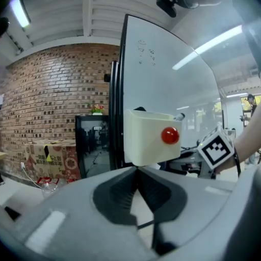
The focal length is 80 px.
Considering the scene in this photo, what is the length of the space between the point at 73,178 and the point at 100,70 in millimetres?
1294

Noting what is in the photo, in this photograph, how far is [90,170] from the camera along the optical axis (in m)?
0.572

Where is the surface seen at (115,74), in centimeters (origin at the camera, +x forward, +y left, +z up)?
(19.4, 4.4, 16.3)

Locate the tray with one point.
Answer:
[149,137]

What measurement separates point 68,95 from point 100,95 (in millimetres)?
432

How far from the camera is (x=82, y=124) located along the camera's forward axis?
54.3cm

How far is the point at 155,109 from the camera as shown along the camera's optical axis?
0.837 feet

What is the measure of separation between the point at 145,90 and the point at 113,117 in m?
0.138

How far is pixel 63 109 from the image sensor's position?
30.88 inches

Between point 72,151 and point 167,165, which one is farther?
point 72,151

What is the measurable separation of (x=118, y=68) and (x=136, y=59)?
3.66 inches

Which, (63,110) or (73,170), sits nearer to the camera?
(73,170)

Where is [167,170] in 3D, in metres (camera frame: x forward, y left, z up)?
(0.216, -0.116, -0.128)

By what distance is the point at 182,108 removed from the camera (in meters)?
0.318

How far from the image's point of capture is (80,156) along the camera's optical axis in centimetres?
54.4

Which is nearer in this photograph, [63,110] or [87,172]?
[87,172]

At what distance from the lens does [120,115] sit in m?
0.220

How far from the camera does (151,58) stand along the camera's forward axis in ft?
0.801
